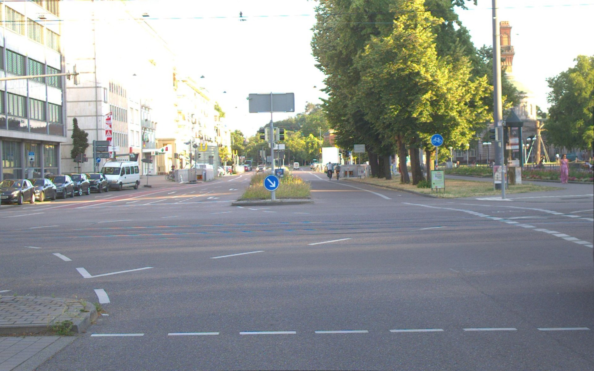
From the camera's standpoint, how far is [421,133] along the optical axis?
6282cm

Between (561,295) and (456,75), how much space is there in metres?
44.7

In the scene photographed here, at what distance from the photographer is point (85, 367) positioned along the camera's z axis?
8.41 m

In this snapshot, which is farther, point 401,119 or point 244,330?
point 401,119

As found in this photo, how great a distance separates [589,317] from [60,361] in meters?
5.50

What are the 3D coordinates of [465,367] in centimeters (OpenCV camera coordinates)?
(134, 145, 835)

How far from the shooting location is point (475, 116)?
197 ft

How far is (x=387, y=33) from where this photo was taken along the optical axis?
68.6 meters

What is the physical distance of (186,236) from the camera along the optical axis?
897 inches

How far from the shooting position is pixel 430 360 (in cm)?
865

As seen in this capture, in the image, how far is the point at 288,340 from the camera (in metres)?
9.64

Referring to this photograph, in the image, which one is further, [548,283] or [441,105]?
[441,105]

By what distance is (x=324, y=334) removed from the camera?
995cm

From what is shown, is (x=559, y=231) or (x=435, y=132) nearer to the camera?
(x=559, y=231)

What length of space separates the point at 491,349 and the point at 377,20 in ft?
209

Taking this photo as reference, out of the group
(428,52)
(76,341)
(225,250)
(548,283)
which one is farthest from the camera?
(428,52)

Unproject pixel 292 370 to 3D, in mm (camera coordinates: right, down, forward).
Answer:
(-16, 1455, 8237)

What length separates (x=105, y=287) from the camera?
45.6 feet

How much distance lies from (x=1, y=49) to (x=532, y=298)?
69.9 metres

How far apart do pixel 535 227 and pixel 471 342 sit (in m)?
13.9

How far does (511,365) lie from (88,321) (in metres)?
4.07

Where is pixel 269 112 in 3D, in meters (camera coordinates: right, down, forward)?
(-1.11, -3.02, 46.20)

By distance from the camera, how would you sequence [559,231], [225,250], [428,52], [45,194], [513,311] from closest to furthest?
[513,311] → [225,250] → [559,231] → [428,52] → [45,194]
